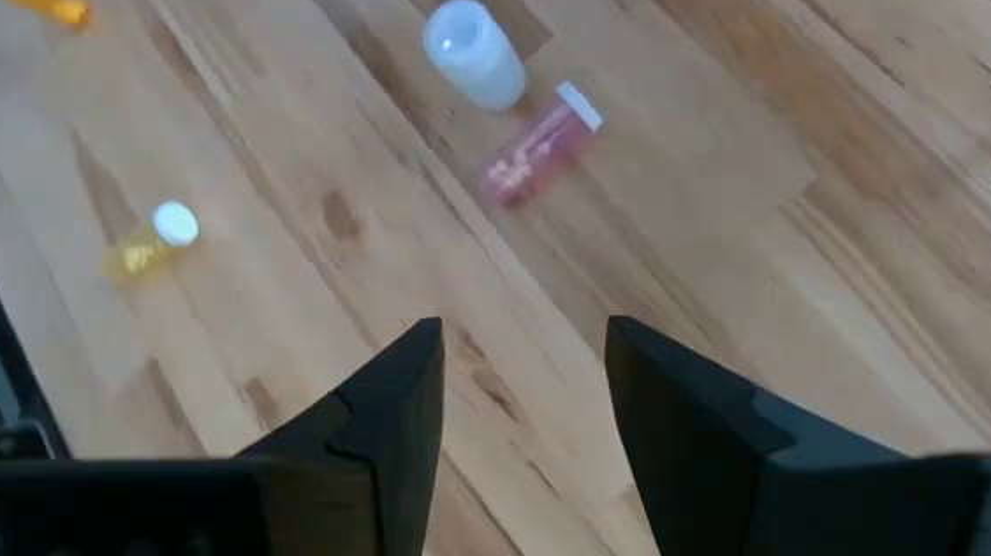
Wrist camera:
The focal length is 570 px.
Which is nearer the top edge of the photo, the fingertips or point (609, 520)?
the fingertips
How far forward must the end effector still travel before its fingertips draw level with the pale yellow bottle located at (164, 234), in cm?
23.1 cm
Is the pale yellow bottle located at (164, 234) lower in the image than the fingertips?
no
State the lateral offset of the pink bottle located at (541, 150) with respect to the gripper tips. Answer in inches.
0.8 in right
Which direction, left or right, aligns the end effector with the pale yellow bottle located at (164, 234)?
left
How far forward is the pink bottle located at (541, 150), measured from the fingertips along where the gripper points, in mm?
196 mm
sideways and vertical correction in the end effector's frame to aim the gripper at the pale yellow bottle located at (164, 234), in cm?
20.4 cm left; 6.2 cm down
